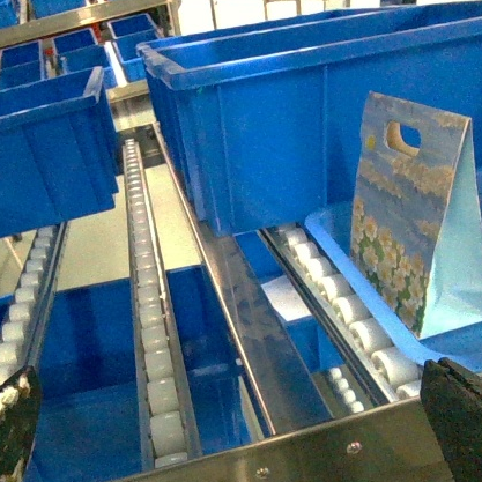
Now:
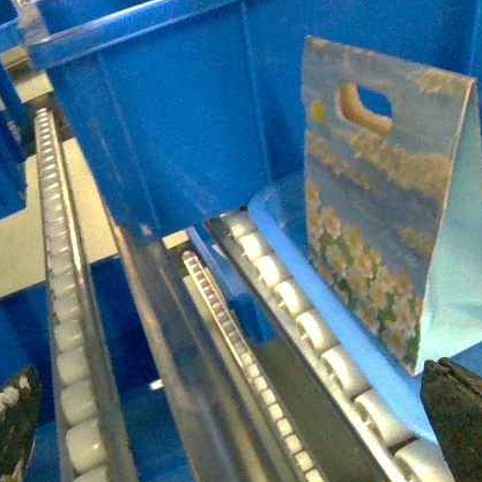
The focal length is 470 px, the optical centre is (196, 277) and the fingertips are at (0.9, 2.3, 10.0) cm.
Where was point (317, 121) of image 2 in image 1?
[369, 150]
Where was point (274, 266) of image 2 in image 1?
[320, 266]
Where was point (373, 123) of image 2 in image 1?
[407, 149]
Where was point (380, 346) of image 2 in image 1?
[397, 320]
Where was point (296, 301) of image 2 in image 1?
[335, 290]
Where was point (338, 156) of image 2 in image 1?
[381, 174]
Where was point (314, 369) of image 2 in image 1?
[343, 336]
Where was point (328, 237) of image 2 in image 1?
[367, 240]
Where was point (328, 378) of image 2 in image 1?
[354, 342]
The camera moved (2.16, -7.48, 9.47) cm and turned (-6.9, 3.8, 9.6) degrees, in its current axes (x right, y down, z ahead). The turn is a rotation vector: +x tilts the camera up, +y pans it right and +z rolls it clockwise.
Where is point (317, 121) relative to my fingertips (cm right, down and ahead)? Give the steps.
Same point in image 1: (369, 150)
Lens distortion: small
With the camera's turn undone = (369, 150) rotated by (6.9, -3.8, -9.6) degrees = (313, 65)
Shift in y = 65 − 121 = -56 px
Pixels from centre = 65 − 277 = -212 px
Depth = (focal length × move down − pixels from centre × move ahead) ÷ shift = (470 × (-7.48) − (-212) × 9.47) ÷ (-56) = (-3515.6 − (-2007.64)) ÷ (-56) = -1507.96 ÷ (-56) = 26.9 cm
Right of the camera = (x − centre x) × depth ÷ focal length = (317 − 196) × 26.9 ÷ 470 = 6.9 cm
Down from the camera = (y − centre y) × depth ÷ focal length = (121 − 277) × 26.9 ÷ 470 = -8.9 cm
Offset = (right, down, depth) − fingertips = (6.9, -8.9, 26.9) − (0.9, 2.3, 10.0) = (6.0, -11.2, 16.9) cm
Would the fingertips close on that exact spot? no
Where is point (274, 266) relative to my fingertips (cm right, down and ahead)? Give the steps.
Same point in image 1: (320, 266)
Lens distortion: small
With the camera's turn undone = (320, 266) rotated by (6.9, -3.8, -9.6) degrees = (280, 192)
Shift in y = 192 − 266 = -74 px
Pixels from centre = 192 − 277 = -85 px
Depth = (focal length × move down − pixels from centre × move ahead) ÷ shift = (470 × (-7.48) − (-85) × 9.47) ÷ (-74) = (-3515.6 − (-804.95)) ÷ (-74) = -2710.65 ÷ (-74) = 36.6 cm
Right of the camera = (x − centre x) × depth ÷ focal length = (274 − 196) × 36.6 ÷ 470 = 6.1 cm
Down from the camera = (y − centre y) × depth ÷ focal length = (266 − 277) × 36.6 ÷ 470 = -0.9 cm
Offset = (right, down, depth) − fingertips = (6.1, -0.9, 36.6) − (0.9, 2.3, 10.0) = (5.2, -3.2, 26.6) cm
Would the fingertips close on that exact spot? no
